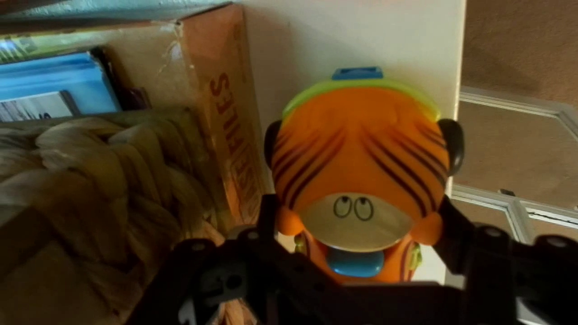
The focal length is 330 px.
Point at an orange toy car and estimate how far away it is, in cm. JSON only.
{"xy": [364, 154], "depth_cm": 13.1}
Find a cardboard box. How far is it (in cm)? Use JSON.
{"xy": [179, 57], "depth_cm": 14.1}
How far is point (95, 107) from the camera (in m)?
0.159
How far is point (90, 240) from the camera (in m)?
0.097
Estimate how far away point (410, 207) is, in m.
0.132
